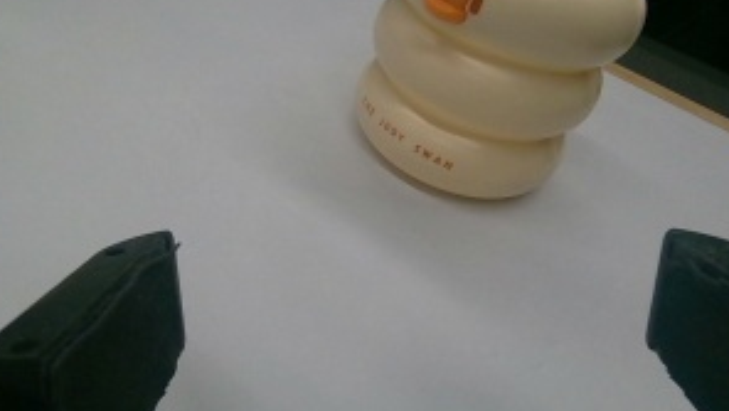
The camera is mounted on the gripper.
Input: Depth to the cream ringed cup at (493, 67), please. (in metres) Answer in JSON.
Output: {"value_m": 0.200}
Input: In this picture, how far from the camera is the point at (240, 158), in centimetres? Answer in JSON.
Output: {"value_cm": 22.4}
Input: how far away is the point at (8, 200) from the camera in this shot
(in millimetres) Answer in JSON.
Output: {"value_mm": 176}
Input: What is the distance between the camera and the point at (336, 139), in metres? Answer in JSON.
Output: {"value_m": 0.254}
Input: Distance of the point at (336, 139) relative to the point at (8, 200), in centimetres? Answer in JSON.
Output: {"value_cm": 13.3}
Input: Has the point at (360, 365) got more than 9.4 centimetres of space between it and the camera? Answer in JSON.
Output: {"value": true}
